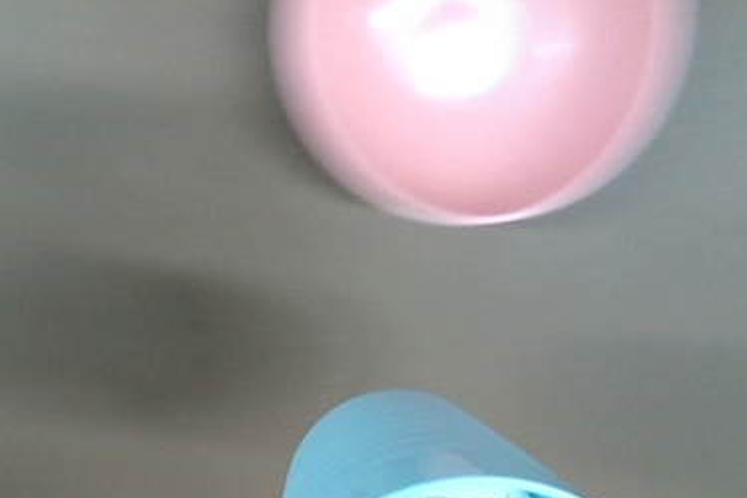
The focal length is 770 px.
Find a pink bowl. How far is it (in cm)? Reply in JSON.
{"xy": [485, 6], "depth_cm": 30.1}
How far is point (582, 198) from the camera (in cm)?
33.3
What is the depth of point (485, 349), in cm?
35.1
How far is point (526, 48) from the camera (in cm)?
30.5
